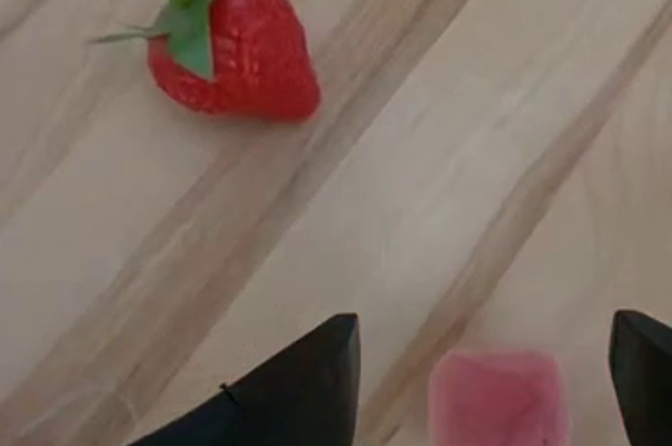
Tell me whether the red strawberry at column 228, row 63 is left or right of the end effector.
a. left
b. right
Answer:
a.
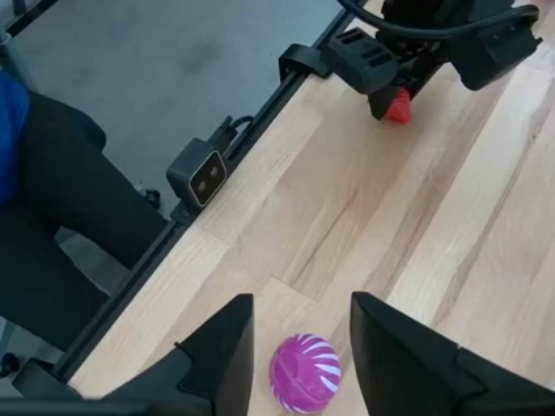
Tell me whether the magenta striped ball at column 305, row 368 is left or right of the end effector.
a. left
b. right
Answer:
b.
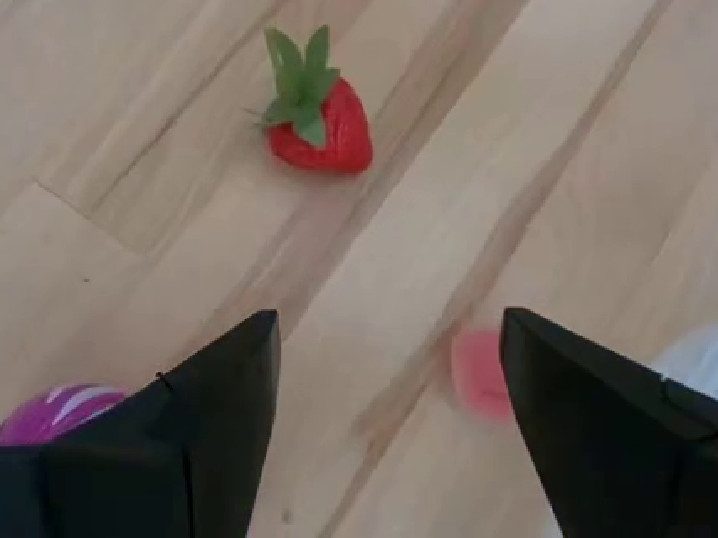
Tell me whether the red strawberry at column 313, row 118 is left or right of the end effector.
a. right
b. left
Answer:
b.
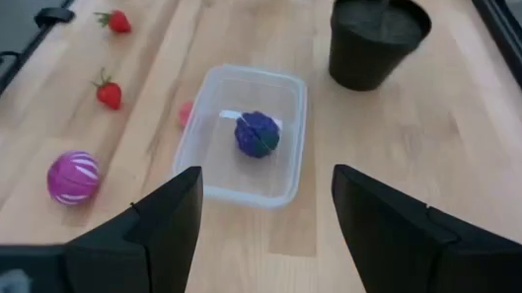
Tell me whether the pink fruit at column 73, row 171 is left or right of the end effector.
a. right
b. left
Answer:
b.
